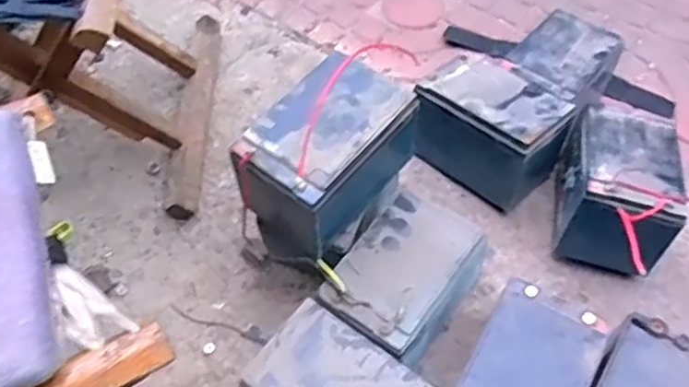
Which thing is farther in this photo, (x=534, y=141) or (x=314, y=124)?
(x=534, y=141)

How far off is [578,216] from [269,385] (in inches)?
13.50

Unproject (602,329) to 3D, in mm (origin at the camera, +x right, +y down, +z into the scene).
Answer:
(223, 117, 589)

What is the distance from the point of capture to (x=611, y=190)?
25.55 inches

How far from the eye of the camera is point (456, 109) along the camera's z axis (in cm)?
72.9

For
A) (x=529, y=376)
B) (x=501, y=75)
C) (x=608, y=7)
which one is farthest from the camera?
(x=608, y=7)

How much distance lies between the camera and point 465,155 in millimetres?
755

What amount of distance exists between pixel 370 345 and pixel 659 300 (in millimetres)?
326

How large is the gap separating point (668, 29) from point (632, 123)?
1.098 ft

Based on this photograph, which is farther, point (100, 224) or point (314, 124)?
point (100, 224)

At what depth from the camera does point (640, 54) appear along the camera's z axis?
0.944 metres

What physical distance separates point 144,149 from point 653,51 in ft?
2.292

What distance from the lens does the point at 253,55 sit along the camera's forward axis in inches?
36.49

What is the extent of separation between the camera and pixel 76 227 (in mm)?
782

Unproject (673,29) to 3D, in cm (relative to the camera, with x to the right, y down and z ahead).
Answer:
(46.9, -23.4, 97.6)

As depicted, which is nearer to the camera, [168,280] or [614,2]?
[168,280]

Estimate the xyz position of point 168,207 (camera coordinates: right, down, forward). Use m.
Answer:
(-0.200, 0.016, 0.768)

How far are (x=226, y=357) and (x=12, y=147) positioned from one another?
12.48 inches

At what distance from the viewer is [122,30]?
0.806 m

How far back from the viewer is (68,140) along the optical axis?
33.76 inches

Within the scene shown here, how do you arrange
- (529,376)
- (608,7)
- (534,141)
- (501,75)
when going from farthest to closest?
1. (608,7)
2. (501,75)
3. (534,141)
4. (529,376)

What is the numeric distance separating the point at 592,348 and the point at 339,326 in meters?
0.216

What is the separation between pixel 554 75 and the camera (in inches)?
30.84
